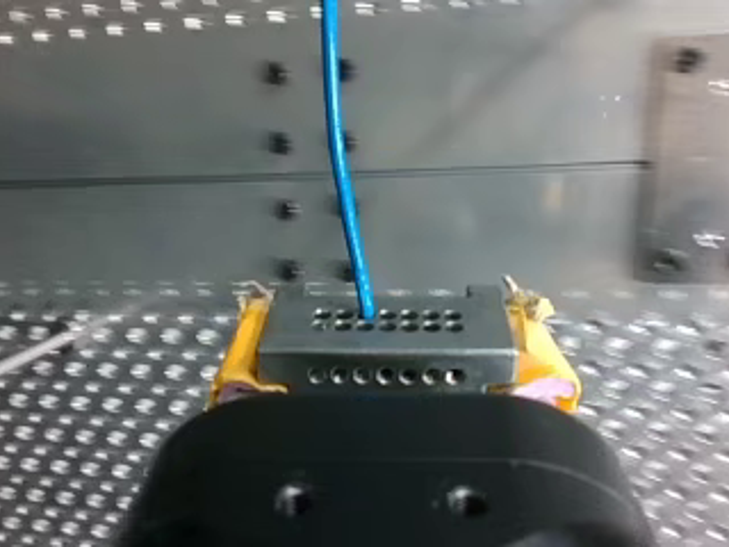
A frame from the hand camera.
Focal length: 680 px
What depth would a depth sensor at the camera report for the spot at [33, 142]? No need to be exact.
It's about 36 cm away.
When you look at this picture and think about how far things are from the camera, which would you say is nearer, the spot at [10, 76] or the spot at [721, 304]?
That would be the spot at [721, 304].
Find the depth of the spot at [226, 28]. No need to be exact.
I'd say 32 cm.
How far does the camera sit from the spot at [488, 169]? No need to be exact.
Close to 32 cm.
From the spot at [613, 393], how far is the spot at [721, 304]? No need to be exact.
Approximately 6 cm.
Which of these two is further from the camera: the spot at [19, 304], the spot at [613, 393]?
The spot at [19, 304] sits farther back.
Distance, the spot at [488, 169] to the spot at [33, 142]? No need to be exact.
Just about 23 cm.
